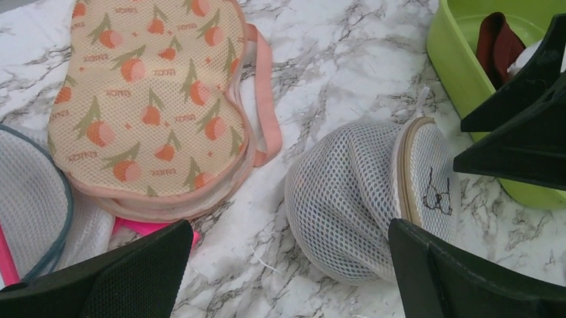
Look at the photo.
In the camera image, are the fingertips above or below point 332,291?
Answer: above
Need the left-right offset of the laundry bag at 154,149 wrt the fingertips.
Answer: left 5.4 inches
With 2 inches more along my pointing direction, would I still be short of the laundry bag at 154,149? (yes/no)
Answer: yes
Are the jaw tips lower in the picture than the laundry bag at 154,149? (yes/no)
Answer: yes
